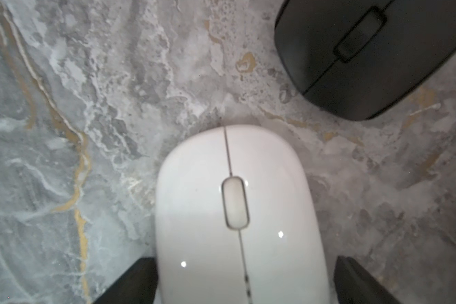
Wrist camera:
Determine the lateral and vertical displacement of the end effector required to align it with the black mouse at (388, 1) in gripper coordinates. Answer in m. right 0.05 m / up 0.09 m
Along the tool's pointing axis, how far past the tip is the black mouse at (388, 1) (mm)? about 24 mm
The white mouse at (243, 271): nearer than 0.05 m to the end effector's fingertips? yes
